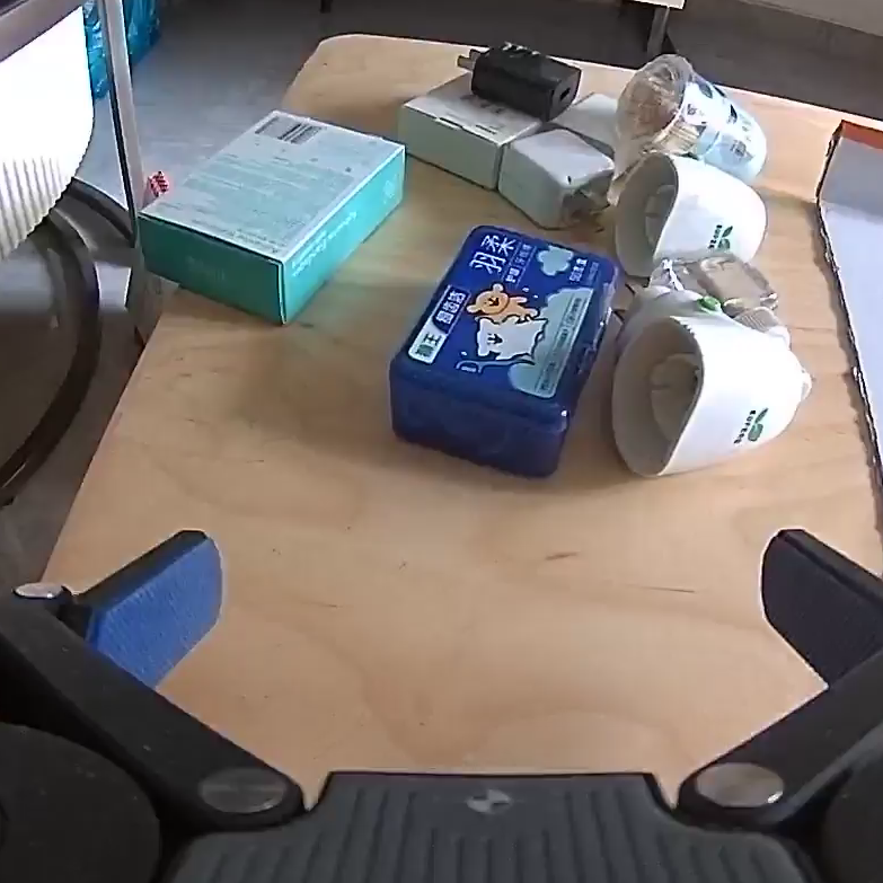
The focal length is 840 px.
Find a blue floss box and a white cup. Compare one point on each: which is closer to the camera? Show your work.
Blue floss box: at (488, 377), depth ≈ 25.9 cm
White cup: at (677, 204), depth ≈ 32.5 cm
Compare the depths: 25.9 < 32.5
Closer: blue floss box
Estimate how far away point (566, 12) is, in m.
1.566
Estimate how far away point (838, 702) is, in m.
0.071
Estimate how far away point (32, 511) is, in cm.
65.6
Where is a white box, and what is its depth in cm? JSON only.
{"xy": [451, 127], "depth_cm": 38.7}
